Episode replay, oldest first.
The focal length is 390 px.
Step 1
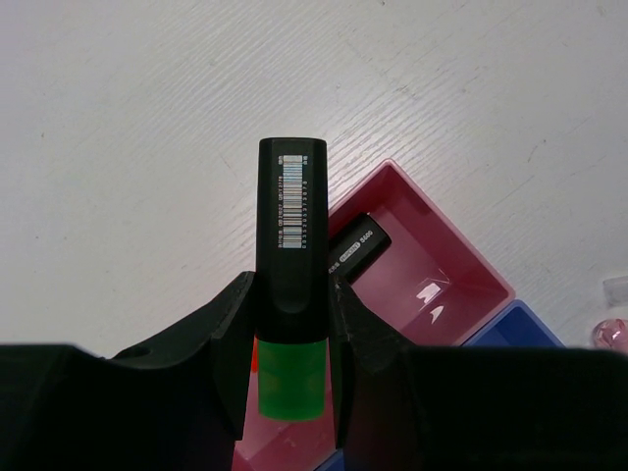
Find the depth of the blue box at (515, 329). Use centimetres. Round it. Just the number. 17
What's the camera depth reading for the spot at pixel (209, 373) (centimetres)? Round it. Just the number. 8
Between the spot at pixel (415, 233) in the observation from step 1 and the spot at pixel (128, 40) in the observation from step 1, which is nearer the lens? spot at pixel (415, 233) in the observation from step 1
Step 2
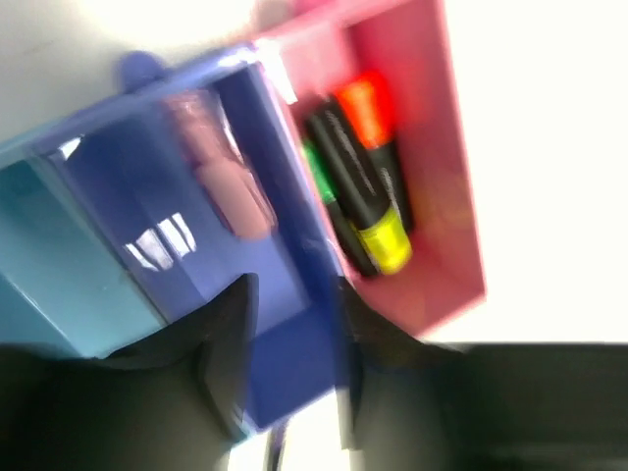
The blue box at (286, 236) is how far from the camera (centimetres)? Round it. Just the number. 23
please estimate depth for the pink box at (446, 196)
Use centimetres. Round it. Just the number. 20
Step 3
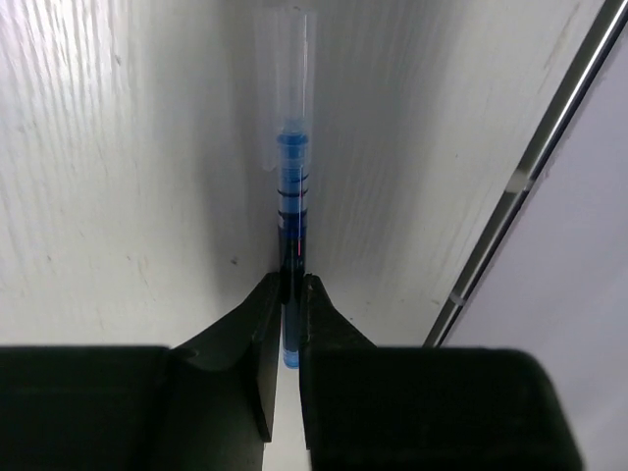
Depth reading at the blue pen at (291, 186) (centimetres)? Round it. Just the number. 12
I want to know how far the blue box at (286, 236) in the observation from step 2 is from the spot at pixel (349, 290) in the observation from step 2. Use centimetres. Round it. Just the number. 12
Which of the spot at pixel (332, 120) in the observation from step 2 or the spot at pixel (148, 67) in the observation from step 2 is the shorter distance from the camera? spot at pixel (148, 67) in the observation from step 2
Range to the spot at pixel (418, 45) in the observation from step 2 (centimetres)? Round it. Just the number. 16
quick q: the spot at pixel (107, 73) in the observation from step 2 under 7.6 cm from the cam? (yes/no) No.
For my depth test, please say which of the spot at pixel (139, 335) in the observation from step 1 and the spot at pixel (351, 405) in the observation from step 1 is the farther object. spot at pixel (139, 335) in the observation from step 1
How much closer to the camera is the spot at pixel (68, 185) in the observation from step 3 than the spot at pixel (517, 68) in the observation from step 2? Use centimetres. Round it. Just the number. 14
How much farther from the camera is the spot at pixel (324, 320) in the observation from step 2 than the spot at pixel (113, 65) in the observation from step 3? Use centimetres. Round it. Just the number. 15
